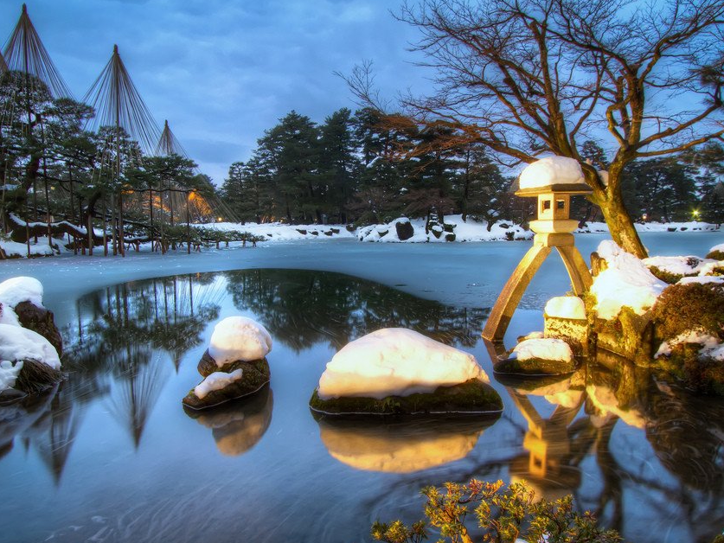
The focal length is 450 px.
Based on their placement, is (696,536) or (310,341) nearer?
(696,536)

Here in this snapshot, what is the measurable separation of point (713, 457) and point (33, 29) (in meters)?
19.8

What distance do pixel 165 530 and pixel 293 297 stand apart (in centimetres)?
908

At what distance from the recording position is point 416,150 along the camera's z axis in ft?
28.4

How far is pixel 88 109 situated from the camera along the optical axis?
20754mm

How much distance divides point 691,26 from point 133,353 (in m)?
10.6

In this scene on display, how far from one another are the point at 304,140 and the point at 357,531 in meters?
37.7

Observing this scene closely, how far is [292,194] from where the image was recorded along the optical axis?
39315mm

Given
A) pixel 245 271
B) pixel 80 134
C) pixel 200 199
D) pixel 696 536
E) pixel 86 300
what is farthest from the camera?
pixel 200 199

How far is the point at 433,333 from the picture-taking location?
8108 millimetres

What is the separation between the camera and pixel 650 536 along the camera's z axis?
2.96m

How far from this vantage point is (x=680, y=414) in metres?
4.81

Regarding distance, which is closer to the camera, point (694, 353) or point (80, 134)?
point (694, 353)

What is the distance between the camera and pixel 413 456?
4.01 m

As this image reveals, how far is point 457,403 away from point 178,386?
3585mm

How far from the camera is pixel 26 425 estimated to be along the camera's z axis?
4.77 meters

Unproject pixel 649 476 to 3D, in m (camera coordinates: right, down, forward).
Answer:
(2.33, 1.67, 3.67)

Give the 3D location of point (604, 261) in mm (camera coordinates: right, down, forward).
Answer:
(3915, -159, 7359)

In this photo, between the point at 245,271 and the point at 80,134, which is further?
the point at 80,134

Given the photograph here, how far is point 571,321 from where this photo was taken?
6777 millimetres

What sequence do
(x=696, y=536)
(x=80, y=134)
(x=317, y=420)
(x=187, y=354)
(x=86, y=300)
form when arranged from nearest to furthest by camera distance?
1. (x=696, y=536)
2. (x=317, y=420)
3. (x=187, y=354)
4. (x=86, y=300)
5. (x=80, y=134)

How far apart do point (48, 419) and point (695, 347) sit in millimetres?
7744

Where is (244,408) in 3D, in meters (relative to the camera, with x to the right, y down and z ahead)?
(-1.37, 1.59, 5.20)
